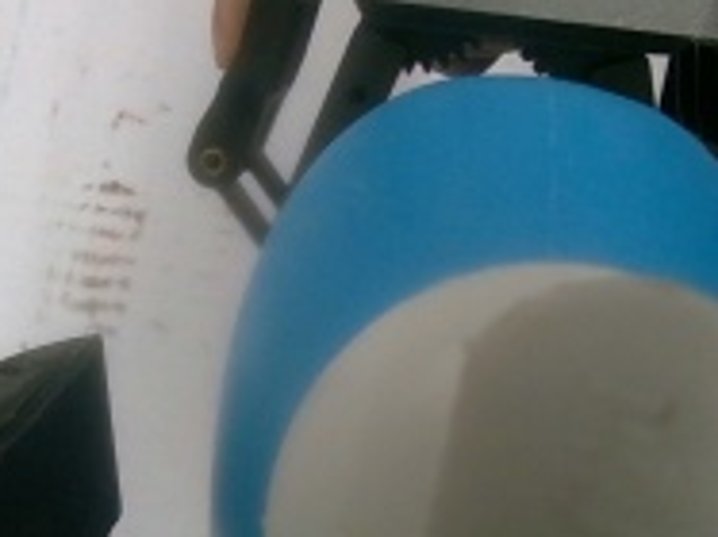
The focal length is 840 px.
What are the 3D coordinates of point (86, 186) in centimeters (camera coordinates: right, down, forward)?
(-12.8, -3.8, 39.7)

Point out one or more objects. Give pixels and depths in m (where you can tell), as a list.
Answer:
- blue shoulder [478, 189]
- white cap [554, 535]: 0.055 m

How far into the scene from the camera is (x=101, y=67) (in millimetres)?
401

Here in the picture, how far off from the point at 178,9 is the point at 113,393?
7.22 inches

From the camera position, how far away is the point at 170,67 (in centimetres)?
40.0

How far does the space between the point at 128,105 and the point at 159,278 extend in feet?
0.271

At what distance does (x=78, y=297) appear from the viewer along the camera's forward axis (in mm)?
393

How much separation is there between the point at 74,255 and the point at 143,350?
0.056 m

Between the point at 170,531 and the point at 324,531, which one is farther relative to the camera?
the point at 170,531

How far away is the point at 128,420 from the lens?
389mm

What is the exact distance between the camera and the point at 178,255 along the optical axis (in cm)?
39.4

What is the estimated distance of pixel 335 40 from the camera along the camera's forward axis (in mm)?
398

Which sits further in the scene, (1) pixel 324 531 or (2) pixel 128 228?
(2) pixel 128 228

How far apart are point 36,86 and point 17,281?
0.093m

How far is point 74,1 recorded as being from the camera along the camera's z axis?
0.403m

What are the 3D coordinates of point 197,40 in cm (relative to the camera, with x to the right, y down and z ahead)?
(-7.6, -10.7, 40.1)

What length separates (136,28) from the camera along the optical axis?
0.402 meters
